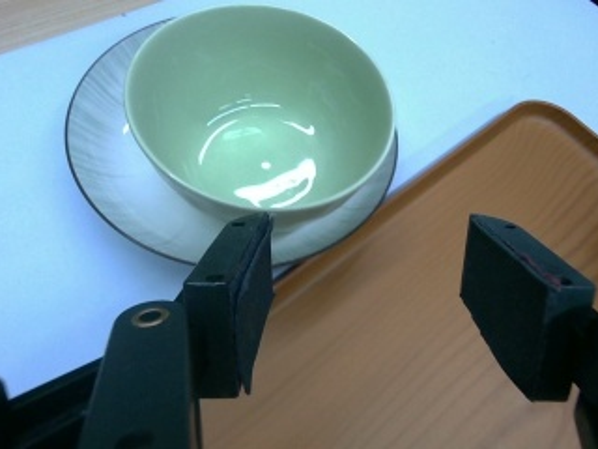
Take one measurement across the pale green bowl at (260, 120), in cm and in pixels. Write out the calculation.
Real size ≈ 12.3 cm
Opposite edges: (128, 114), (393, 114)
Size in pixels = 393 - 128 = 265 px
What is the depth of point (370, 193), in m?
0.229
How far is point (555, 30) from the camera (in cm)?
37.1
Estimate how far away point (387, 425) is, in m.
0.196
